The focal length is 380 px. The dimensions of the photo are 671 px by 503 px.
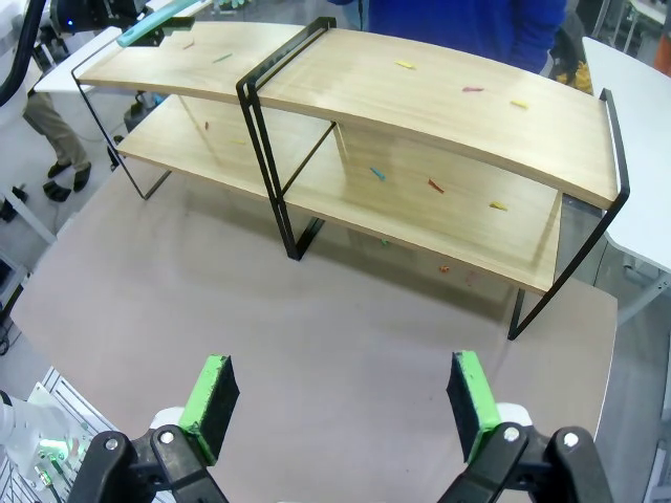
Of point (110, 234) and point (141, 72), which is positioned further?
point (110, 234)

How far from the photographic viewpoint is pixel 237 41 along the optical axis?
486 millimetres

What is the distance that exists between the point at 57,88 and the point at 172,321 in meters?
1.43

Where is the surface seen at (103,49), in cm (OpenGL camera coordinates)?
(-46.4, 41.7, -57.3)

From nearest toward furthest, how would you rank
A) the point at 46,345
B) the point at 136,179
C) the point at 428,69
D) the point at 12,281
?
1. the point at 428,69
2. the point at 46,345
3. the point at 136,179
4. the point at 12,281

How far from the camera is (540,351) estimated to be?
557 millimetres

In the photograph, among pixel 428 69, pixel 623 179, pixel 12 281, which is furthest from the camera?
pixel 12 281

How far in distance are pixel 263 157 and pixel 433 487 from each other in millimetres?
517

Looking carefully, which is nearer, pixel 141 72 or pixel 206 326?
pixel 141 72

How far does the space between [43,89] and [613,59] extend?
2.47 meters

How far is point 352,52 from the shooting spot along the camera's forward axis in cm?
43.4

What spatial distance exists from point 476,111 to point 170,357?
59.3cm

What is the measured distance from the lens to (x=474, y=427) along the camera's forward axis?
98 millimetres

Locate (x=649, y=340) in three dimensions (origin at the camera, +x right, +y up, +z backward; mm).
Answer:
(1285, -332, -1152)

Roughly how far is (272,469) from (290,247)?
0.37 m

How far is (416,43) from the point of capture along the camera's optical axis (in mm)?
441

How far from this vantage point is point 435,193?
53.9cm

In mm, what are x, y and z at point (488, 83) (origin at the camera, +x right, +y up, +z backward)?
(178, 206, -388)

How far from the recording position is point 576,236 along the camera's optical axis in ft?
4.40

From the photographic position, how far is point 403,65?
412 mm

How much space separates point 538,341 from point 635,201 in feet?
1.46

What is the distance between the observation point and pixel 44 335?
63.1 centimetres

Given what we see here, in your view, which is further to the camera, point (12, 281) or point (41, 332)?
point (12, 281)
